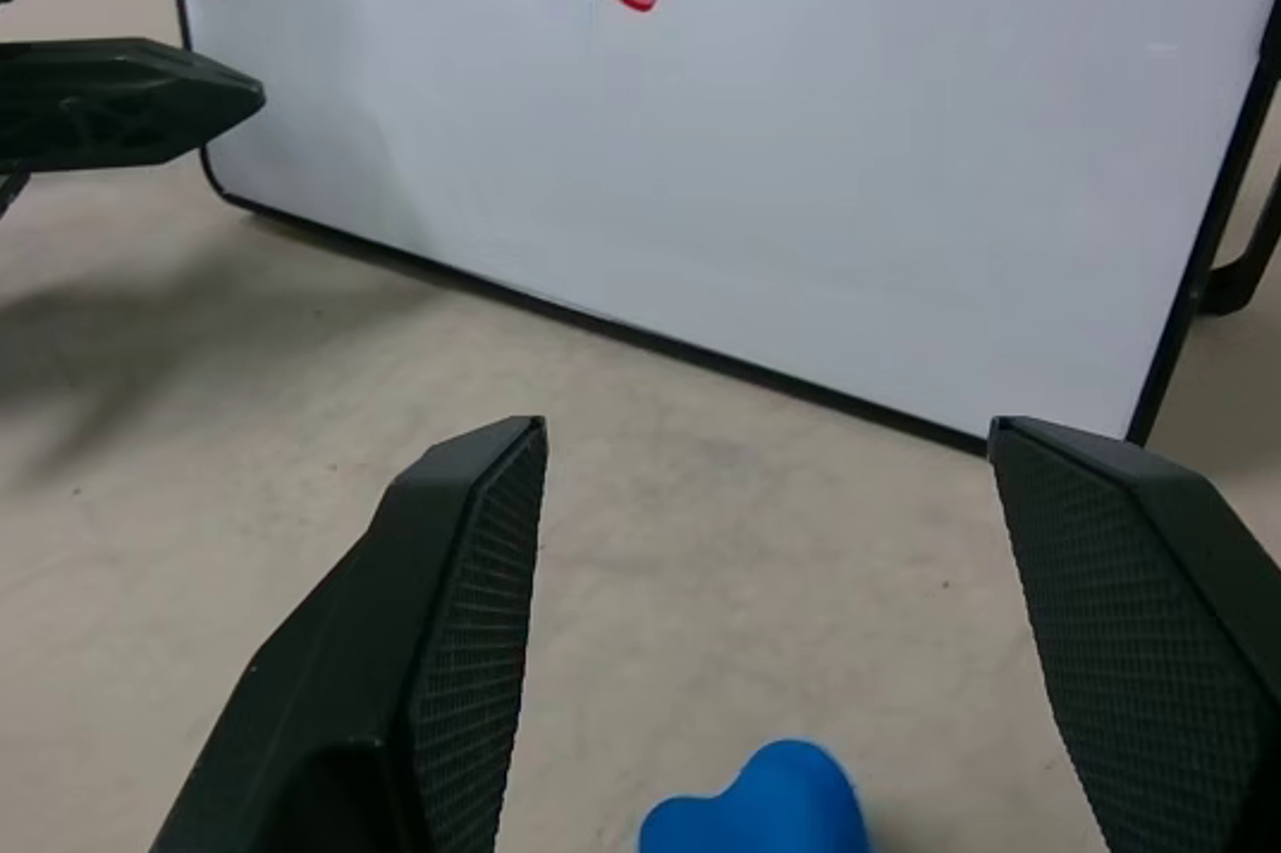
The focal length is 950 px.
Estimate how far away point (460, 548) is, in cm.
7.0
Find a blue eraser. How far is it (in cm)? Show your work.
Location: (765, 837)
Edges: (641, 831), (866, 831)
Span in the image = 866 - 641 = 225 px
Real span ≈ 3.5 cm
Depth = focal length · real span / span in the image = 950 · 3.5 / 225 = 14.8 cm
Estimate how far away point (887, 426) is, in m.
0.235
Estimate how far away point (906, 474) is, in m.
0.222
